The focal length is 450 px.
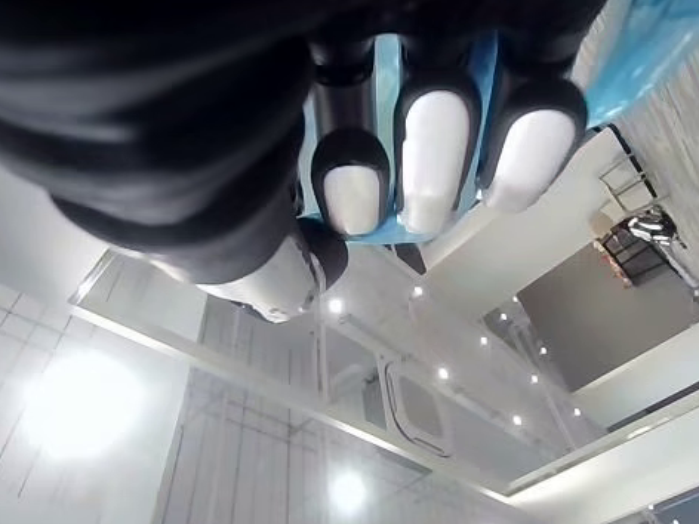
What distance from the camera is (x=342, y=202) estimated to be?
11.4 cm

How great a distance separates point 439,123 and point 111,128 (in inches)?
2.70

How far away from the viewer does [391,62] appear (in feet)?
0.391

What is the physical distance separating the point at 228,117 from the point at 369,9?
0.025 metres

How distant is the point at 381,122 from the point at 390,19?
0.179 ft

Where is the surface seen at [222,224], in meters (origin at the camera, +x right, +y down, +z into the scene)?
(-0.020, -0.006, 0.070)

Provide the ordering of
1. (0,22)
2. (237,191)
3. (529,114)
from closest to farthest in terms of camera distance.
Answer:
(0,22) → (237,191) → (529,114)

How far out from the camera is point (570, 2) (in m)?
0.072

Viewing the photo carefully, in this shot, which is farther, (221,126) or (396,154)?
(396,154)

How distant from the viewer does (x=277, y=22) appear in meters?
0.049

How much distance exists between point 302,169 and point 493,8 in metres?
0.063

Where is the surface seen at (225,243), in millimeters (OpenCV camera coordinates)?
(-21, -3, 75)

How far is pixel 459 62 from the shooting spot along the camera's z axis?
95 mm

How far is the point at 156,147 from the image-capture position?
2.12 inches

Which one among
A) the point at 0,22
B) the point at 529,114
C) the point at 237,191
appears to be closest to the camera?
the point at 0,22

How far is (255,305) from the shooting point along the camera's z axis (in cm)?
11.3

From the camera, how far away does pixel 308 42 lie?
61 millimetres

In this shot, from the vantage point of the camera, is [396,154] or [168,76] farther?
[396,154]

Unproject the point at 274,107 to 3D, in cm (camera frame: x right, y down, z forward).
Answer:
(-1.0, -2.0, 5.9)

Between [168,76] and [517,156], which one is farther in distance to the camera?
[517,156]

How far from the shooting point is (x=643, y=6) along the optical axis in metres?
0.084

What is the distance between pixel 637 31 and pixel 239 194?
0.081 meters
